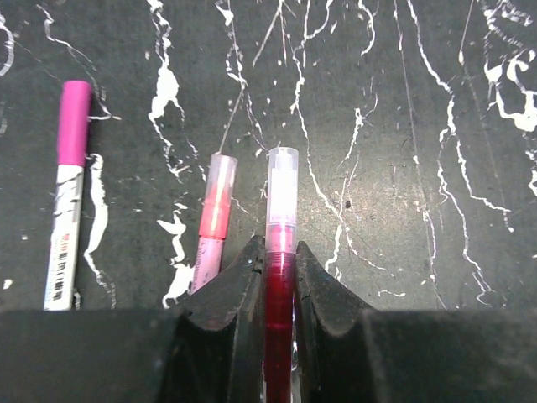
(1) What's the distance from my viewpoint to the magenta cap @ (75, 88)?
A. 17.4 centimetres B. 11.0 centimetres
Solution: A
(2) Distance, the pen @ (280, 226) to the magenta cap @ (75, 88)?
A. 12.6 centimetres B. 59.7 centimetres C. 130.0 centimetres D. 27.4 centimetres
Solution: A
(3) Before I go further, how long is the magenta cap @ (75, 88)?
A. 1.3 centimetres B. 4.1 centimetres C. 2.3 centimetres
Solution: B
